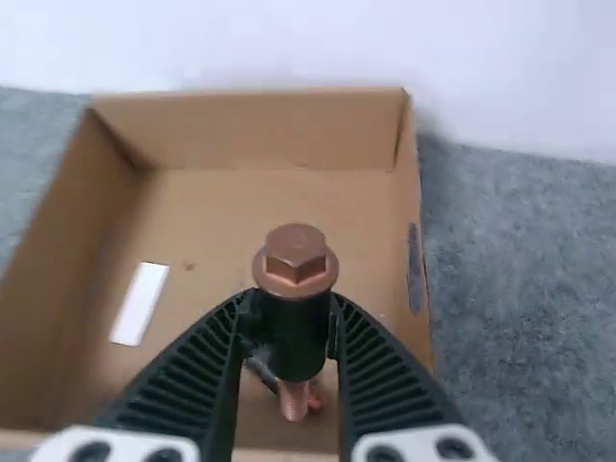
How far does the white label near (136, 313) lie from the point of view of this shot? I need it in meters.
0.257 m
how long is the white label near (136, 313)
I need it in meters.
0.051 m
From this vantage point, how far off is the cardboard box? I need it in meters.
0.307 m
